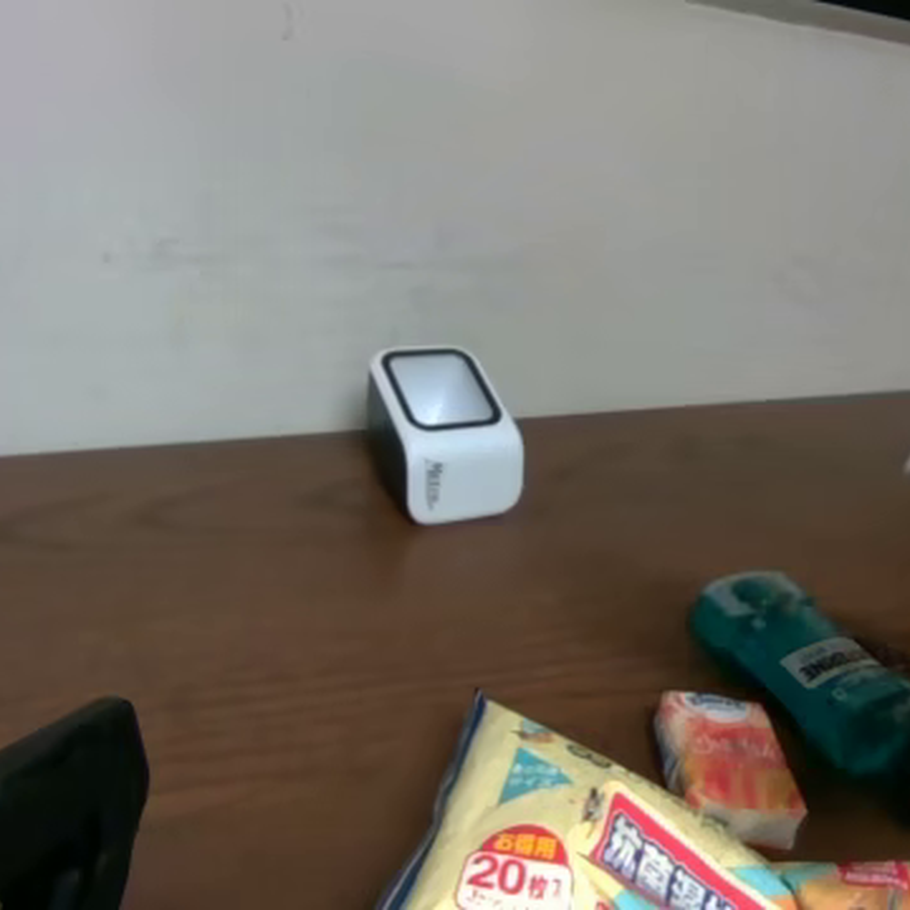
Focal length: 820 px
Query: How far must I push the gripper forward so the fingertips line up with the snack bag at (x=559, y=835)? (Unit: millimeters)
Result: The forward offset of the snack bag at (x=559, y=835) from the gripper's fingertips along the tool axis is 133 millimeters.
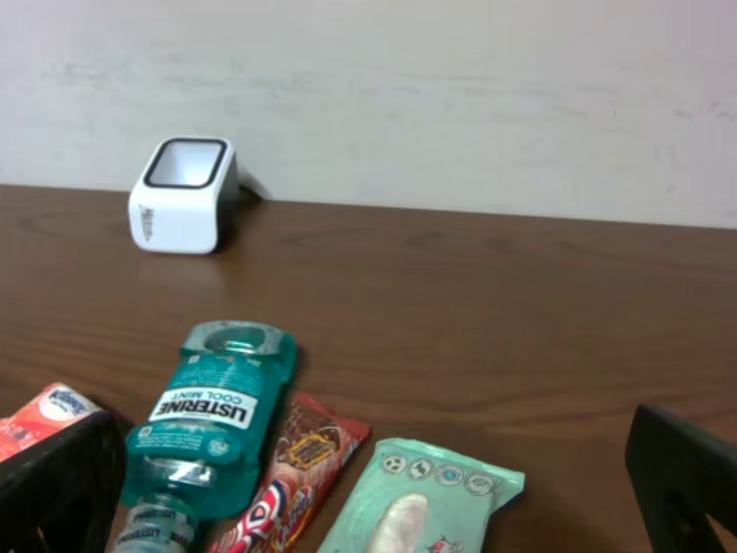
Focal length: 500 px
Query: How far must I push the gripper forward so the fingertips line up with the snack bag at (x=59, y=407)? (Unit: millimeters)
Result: The forward offset of the snack bag at (x=59, y=407) from the gripper's fingertips along the tool axis is 151 millimeters.
